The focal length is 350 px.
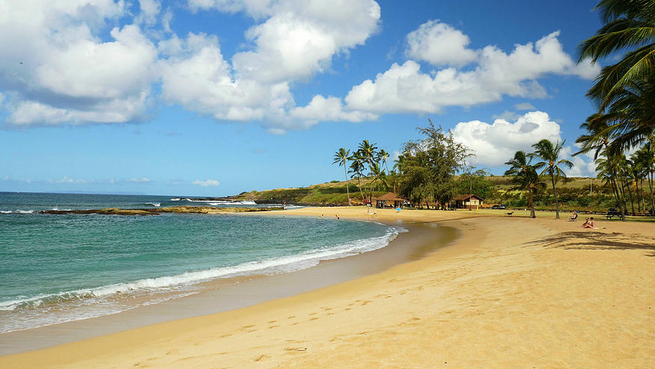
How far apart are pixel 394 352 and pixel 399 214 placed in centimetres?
4867

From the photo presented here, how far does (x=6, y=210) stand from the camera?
58.9m

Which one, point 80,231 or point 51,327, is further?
point 80,231

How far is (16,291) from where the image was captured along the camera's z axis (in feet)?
34.3

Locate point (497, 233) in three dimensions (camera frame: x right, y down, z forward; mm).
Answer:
(12126, 3474, 25138)

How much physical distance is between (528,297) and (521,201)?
2774 inches

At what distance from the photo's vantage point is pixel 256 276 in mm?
12727

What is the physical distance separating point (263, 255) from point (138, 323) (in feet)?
33.0

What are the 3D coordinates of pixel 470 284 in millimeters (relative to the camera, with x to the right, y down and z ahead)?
(3472, 2432, 8595)

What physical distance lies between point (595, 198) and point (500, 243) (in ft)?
185

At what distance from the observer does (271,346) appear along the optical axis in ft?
17.2

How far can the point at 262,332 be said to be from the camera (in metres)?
6.30

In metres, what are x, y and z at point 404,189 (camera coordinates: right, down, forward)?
(13.70, 0.93, 62.51)

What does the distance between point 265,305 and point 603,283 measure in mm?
7683

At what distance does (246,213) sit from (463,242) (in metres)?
44.6

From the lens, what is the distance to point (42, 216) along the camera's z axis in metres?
48.6

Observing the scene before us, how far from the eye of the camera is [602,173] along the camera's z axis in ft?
154

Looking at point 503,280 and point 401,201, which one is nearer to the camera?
point 503,280

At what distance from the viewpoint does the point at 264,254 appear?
18206 mm

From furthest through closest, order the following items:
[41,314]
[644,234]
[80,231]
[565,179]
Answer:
[565,179] > [80,231] > [644,234] > [41,314]

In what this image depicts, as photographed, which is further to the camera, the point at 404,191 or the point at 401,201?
the point at 401,201

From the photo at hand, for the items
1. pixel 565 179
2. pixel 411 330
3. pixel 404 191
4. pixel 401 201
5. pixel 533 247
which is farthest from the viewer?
pixel 401 201

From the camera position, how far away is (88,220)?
1603 inches
